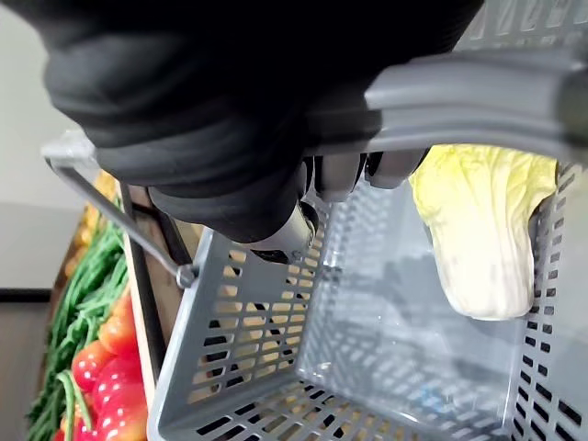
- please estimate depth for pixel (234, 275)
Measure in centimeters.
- 25 centimeters
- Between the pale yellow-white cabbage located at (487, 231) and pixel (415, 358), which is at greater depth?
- pixel (415, 358)
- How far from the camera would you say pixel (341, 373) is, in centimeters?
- 32 centimeters
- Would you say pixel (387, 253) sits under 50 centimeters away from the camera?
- yes
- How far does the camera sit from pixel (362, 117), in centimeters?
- 7 centimeters
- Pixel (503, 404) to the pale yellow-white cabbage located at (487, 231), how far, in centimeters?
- 16 centimeters
